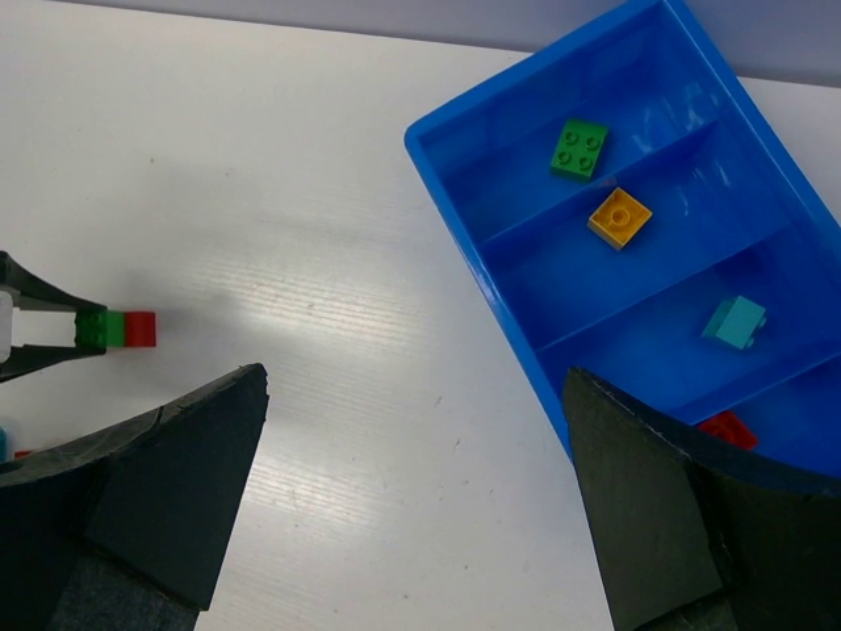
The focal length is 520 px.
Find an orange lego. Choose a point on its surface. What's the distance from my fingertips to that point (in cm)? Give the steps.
Where the fingertips would meet: at (412, 377), depth ≈ 14.9 cm
Orange lego: at (618, 217), depth ≈ 38.2 cm
Forward = object depth - fingertip depth = 38.2 - 14.9 = 23.3 cm
Right of the fingertips ≈ 14.4 cm
Down from the fingertips ≈ -8.9 cm
Total distance = sqrt(forward^2 + right^2 + down^2) = sqrt(23.3^2 + 14.4^2 + (-8.9)^2) = 28.8 cm
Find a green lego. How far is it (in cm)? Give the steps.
Pixel: (578, 147)
Opposite edges: (567, 178), (588, 122)
Size in pixels = sqrt((588 - 567)^2 + (178 - 122)^2) = 60 px
True size ≈ 4.6 cm
Distance from the camera = focal length * true size / size in pixels = 520 * 4.6 / 60 = 39.9 cm
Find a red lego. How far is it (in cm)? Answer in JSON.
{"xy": [723, 425], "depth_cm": 34.8}
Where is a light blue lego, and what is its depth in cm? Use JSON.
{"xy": [736, 321], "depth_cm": 34.2}
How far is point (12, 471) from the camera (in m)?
0.075
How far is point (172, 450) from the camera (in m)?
0.097
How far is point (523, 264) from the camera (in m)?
0.405
